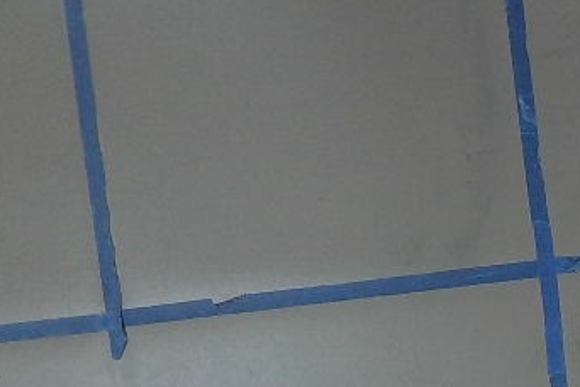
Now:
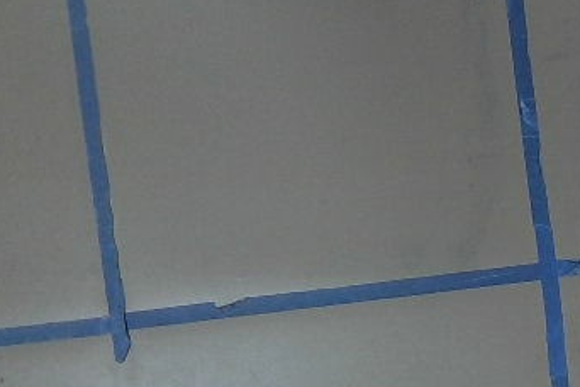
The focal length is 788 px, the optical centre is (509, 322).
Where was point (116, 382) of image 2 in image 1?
[113, 379]
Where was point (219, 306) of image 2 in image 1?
[216, 303]
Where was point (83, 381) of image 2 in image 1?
[80, 378]
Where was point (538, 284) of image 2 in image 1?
[536, 281]
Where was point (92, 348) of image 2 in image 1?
[88, 345]
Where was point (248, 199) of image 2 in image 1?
[245, 196]
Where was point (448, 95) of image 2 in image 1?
[446, 92]
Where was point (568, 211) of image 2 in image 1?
[567, 208]
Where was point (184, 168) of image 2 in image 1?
[181, 165]
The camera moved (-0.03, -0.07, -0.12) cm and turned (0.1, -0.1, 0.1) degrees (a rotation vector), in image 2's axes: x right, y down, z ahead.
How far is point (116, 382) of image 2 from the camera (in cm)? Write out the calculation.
Match in image 1: (113, 379)
Lens distortion: small
Without the rotation = (113, 379) rotated by (-0.1, 0.1, -0.1) degrees = (115, 381)
Disparity in x = 115 - 116 = -1 px, too small to triangulate
Depth ~ 44.3 cm
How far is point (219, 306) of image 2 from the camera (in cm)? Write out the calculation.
Match in image 1: (216, 303)
Lens distortion: small
Without the rotation = (216, 303) rotated by (-0.1, 0.1, -0.1) degrees = (218, 305)
Disparity in x = 218 - 219 = -1 px, too small to triangulate
Depth ~ 44.3 cm
